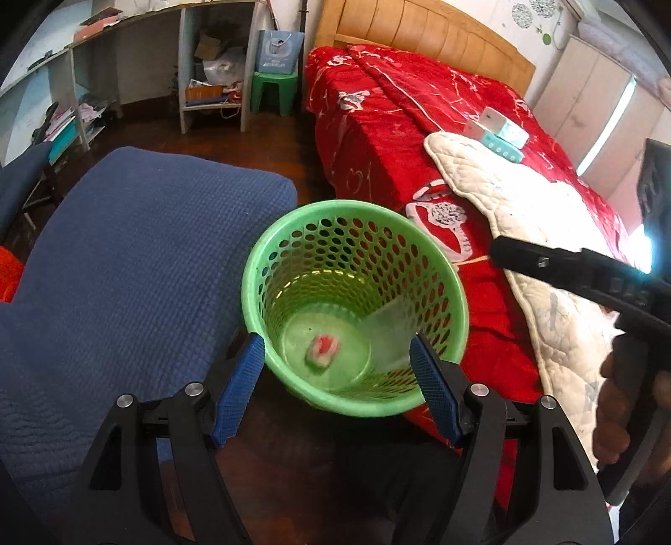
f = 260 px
<question>Give me the depth of the red blanket located at (x=399, y=126). Tell me briefly.</question>
<answer>That's 54.3 centimeters.</answer>
<question>For this image, determine the depth of pixel (x=305, y=470). Tell me briefly.</question>
<answer>I'd say 48.5 centimeters.</answer>
<question>How far is the red blanket located at (x=399, y=126) from the blue chair seat located at (x=126, y=252)? Tell me briefly.</question>
<answer>approx 60.3 centimeters</answer>
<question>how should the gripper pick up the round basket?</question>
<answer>Pinch it gently by the rim and keep it upright so the contents don't fall out.</answer>
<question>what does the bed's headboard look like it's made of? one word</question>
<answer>Wood</answer>
<question>Not the pixel distance, the real one: how far is the green perforated waste basket located at (x=294, y=235) from pixel (x=305, y=470)? Tell me briefly.</question>
<answer>approx 55.1 centimeters</answer>
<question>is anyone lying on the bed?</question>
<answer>No, nobody is lying on it.</answer>
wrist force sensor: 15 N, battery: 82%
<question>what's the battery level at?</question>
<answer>82%</answer>
